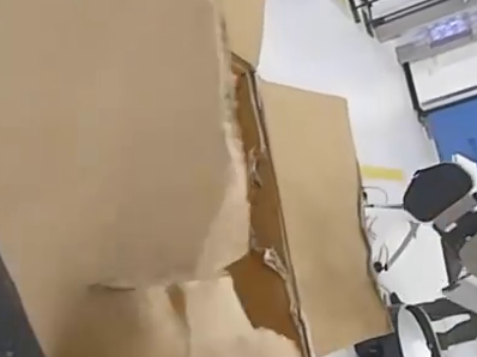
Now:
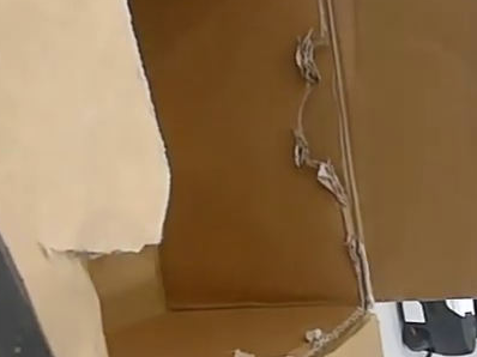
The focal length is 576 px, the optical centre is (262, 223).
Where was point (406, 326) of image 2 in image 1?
out of view
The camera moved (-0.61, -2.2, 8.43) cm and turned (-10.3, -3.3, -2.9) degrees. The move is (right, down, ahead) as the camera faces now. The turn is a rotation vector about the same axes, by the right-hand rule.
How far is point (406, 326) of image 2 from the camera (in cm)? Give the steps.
Match in image 1: out of view, so can't triangulate
Depth by eye ≈ 290.0 cm
